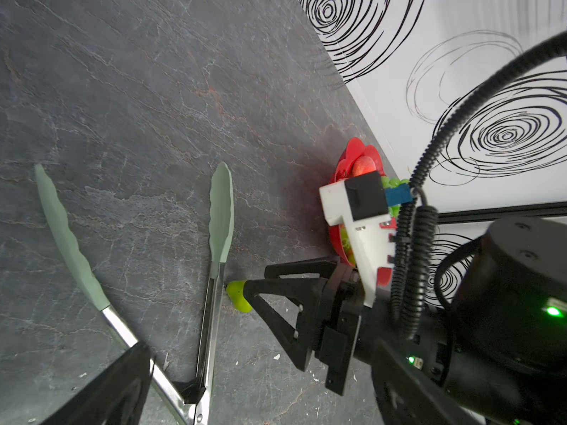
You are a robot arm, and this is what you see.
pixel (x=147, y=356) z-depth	88 mm
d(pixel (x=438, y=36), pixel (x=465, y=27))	39 mm
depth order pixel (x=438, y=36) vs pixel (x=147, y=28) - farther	Pixel (x=438, y=36)
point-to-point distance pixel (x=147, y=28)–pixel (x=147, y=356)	261 mm
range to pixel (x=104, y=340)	163 mm
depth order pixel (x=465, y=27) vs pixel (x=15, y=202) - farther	Pixel (x=465, y=27)
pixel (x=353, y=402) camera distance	428 mm
